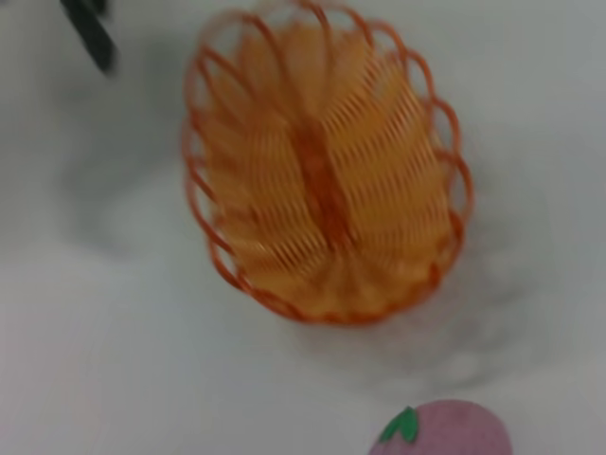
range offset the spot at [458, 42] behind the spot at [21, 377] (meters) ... 0.06
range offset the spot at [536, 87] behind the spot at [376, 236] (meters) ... 0.04
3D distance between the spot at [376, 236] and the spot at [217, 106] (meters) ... 0.10
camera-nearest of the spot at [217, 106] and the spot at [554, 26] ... spot at [217, 106]
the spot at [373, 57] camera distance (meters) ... 0.30
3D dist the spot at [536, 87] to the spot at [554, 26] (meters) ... 0.05
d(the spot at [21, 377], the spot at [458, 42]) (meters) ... 0.30
